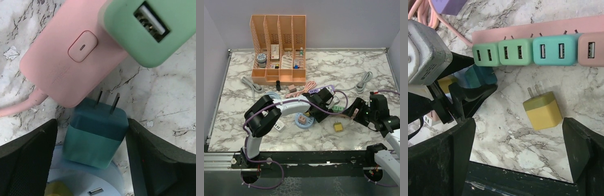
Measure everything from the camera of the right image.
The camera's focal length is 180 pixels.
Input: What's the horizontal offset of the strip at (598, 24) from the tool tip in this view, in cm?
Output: right by 7.5
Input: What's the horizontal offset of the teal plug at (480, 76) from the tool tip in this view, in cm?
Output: left by 6.7
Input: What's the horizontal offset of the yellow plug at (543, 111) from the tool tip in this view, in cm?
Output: right by 2.8
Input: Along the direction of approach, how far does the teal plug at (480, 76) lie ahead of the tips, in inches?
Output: 5.0
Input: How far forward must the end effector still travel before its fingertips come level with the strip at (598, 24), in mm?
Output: 79
